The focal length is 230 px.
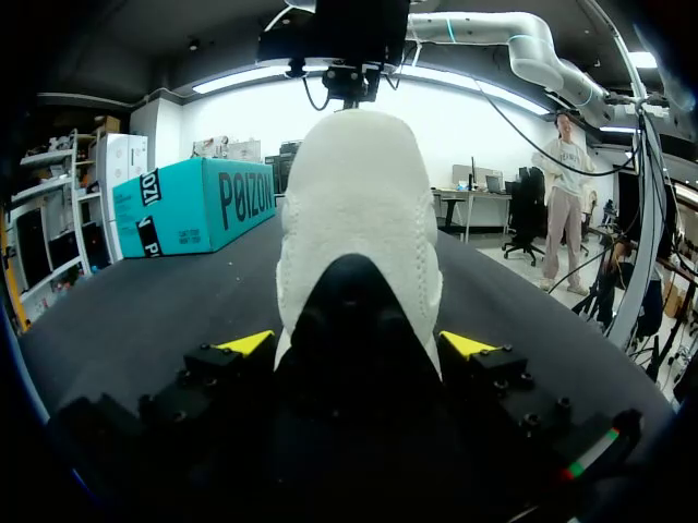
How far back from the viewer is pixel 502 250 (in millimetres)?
2580

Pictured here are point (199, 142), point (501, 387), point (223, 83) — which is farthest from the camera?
point (199, 142)

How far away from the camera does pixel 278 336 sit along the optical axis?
0.14 metres

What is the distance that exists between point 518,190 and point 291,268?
263.0 centimetres

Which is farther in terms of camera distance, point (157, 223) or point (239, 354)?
point (157, 223)

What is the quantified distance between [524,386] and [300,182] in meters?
0.11

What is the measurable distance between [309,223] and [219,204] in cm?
34.7

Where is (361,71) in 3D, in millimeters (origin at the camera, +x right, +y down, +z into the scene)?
(6, -130, 122)

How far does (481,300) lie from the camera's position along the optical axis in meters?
0.18

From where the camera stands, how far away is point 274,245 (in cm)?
35.3

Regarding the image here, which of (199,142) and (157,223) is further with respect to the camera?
(199,142)

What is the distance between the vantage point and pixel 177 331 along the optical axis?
13.4 centimetres

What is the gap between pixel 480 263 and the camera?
0.26 meters

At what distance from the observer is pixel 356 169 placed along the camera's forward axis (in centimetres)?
7.9

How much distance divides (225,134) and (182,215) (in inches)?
129.90

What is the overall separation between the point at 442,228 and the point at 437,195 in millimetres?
715

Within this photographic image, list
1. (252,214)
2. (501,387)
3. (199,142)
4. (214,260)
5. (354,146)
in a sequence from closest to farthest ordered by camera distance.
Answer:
(501,387) < (354,146) < (214,260) < (252,214) < (199,142)

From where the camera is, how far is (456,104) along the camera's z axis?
8.657ft

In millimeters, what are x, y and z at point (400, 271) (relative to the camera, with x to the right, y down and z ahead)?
(16, 5, 77)

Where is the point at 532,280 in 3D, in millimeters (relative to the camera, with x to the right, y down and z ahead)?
(1776, 237, 1756)

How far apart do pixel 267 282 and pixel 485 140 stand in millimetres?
3881

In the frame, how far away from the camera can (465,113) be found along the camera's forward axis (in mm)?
2694

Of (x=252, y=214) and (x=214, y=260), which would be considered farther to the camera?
(x=252, y=214)
